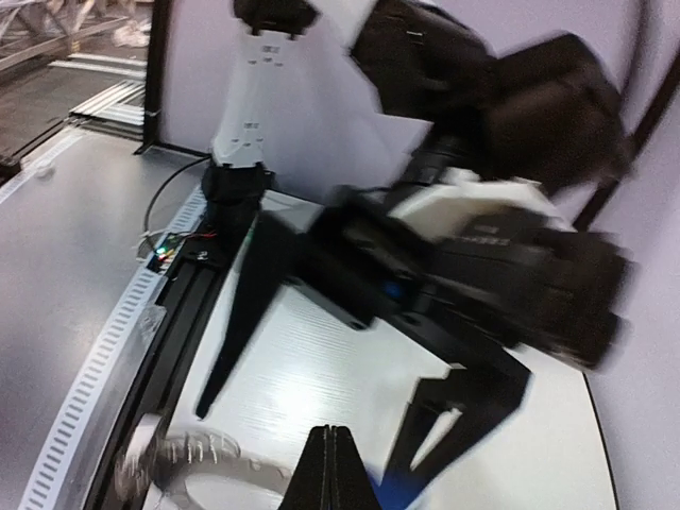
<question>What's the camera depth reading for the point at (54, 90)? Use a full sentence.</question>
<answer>The point at (54, 90) is at a depth of 91.9 in.</answer>
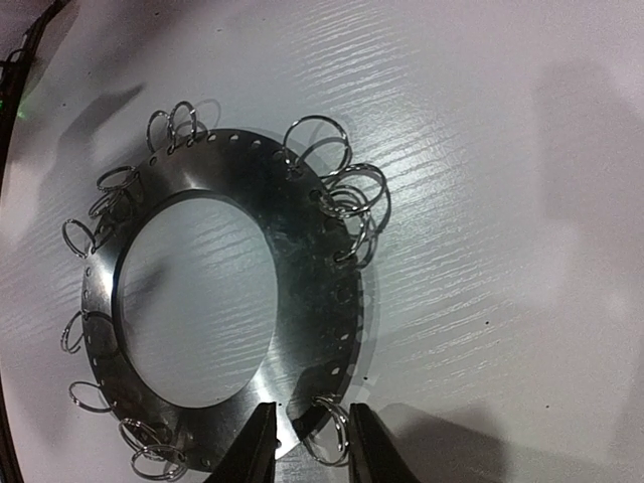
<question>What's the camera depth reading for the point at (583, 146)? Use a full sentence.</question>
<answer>The point at (583, 146) is at a depth of 3.6 in.</answer>
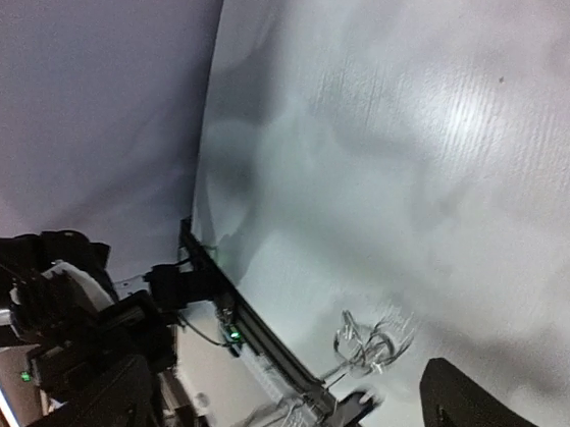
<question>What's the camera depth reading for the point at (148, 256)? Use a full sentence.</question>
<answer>The point at (148, 256) is at a depth of 32.1 in.</answer>
